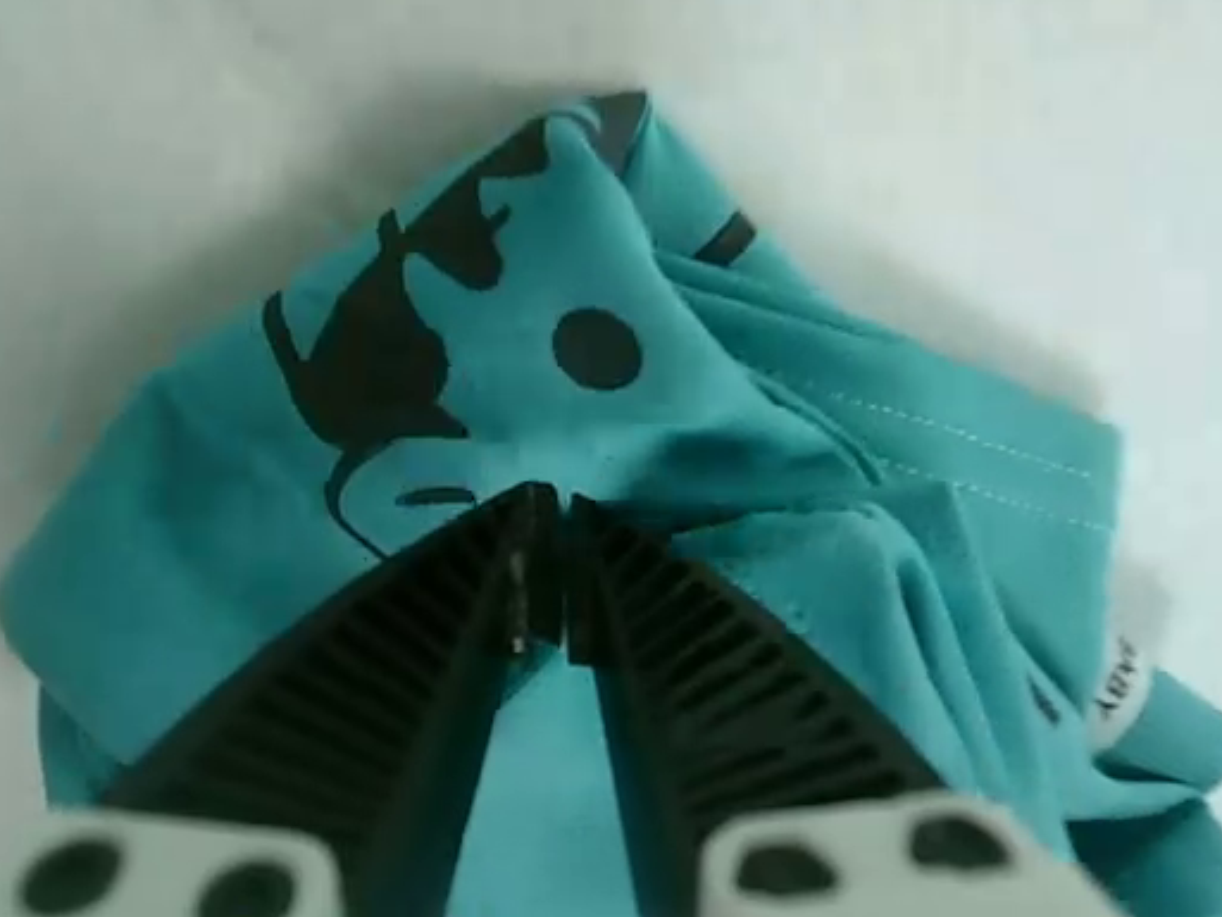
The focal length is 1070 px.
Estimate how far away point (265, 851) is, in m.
0.07
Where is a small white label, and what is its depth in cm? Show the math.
Position in the image: (1123, 689)
Edge pixels: (1107, 749), (1133, 642)
Apparent span = sqrt((1133 - 1107)^2 + (749 - 642)^2) = 110 px
Actual span ≈ 1.6 cm
Distance from the camera = focal length * actual span / apparent span = 1070 * 1.6 / 110 = 15.6 cm
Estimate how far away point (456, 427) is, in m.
0.14
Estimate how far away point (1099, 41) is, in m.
0.15
